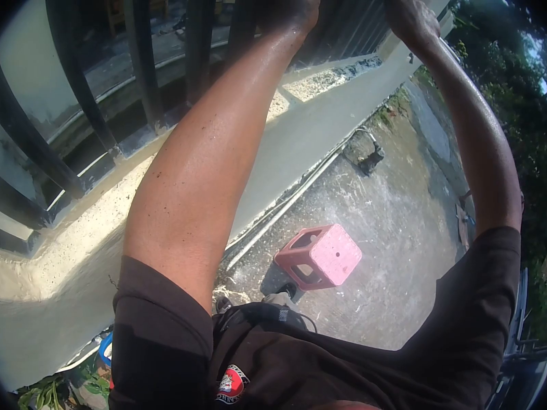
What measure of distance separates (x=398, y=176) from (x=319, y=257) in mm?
1797

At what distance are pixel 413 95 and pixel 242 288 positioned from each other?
4.329m

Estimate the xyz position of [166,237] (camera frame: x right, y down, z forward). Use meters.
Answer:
(-0.068, 0.020, 0.120)

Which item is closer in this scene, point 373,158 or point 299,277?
point 299,277

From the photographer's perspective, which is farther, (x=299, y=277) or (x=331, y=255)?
(x=299, y=277)

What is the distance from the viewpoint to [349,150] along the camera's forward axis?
2.059m

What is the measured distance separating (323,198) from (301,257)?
2.516 feet

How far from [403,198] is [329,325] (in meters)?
1.650

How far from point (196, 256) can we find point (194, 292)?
2.5 cm

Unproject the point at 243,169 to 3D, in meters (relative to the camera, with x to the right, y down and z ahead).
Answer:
(-0.023, -0.027, 0.163)

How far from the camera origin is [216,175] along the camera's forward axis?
14.3 centimetres

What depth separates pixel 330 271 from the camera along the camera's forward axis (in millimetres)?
1102

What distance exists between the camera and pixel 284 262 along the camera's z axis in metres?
1.387

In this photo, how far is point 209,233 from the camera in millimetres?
143

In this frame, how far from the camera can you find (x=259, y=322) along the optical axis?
0.430 metres

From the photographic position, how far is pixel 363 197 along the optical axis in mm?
1911

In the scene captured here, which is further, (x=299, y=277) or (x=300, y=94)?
(x=299, y=277)

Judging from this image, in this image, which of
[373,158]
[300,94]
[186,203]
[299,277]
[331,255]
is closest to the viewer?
[186,203]

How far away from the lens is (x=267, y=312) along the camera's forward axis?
47.3 cm

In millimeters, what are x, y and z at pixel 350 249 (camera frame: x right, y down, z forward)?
(454, 259, 1158)

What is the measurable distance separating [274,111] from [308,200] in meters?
1.450

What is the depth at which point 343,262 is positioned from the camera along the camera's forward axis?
114.3 centimetres

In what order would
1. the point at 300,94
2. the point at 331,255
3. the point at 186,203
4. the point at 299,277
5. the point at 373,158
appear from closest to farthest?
the point at 186,203 < the point at 300,94 < the point at 331,255 < the point at 299,277 < the point at 373,158
